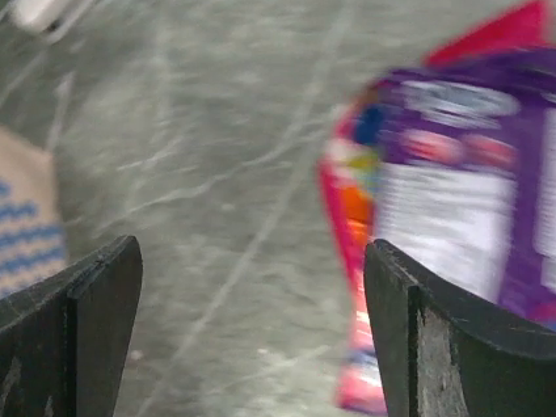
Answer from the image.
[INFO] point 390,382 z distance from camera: 4.7 in
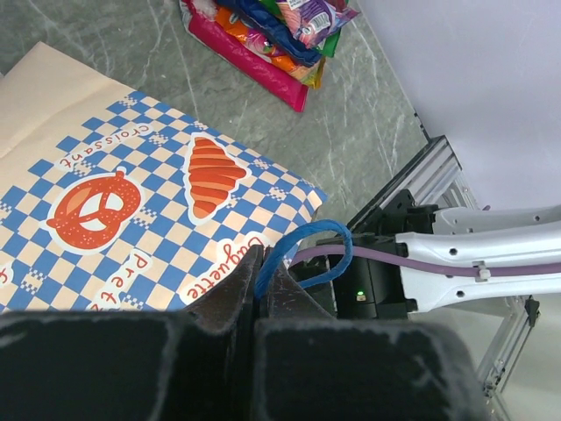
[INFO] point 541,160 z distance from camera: 26.0 in
